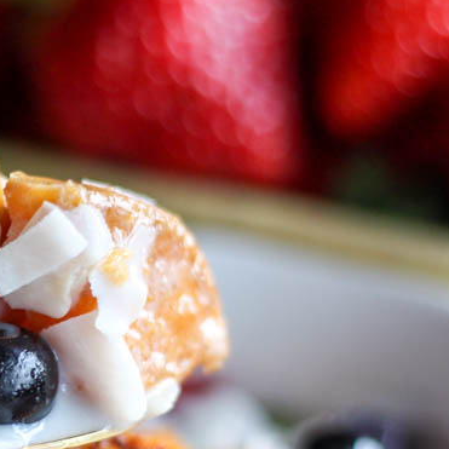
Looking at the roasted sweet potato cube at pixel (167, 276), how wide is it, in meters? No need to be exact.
0.02 m
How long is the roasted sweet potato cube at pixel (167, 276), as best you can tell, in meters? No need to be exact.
0.03 m
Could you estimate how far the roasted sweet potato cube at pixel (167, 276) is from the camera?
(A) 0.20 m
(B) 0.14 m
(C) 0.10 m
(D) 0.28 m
(A)
